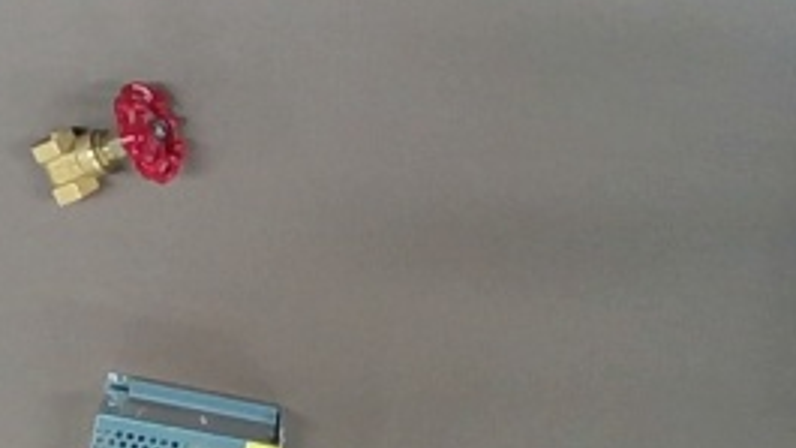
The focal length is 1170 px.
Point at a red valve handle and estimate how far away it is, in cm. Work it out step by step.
Pixel: (142, 106)
Edges: (130, 82), (169, 180)
Span in pixels = √((169 - 130)² + (180 - 82)²) = 105 px
Physical span ≈ 5.2 cm
Depth = focal length · physical span / span in pixels = 1170 · 5.2 / 105 = 57.9 cm
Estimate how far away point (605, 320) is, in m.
0.627
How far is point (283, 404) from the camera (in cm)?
64.3
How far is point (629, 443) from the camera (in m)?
0.643
